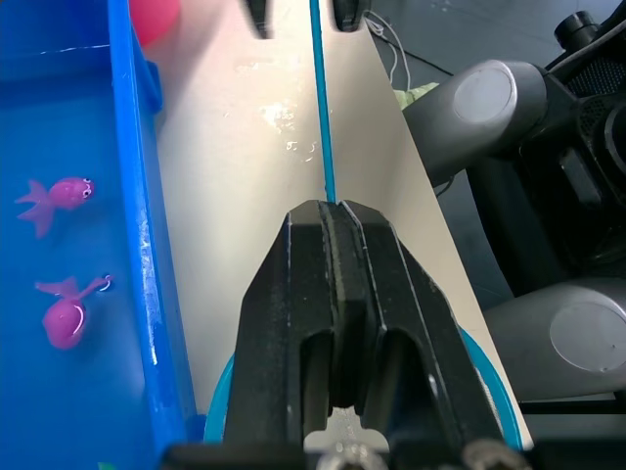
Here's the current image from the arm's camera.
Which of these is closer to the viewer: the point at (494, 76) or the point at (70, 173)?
The point at (70, 173).
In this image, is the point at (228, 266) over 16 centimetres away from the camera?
Yes.
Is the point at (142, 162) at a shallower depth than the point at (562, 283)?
Yes.
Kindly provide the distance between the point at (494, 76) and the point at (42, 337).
41.9 centimetres.
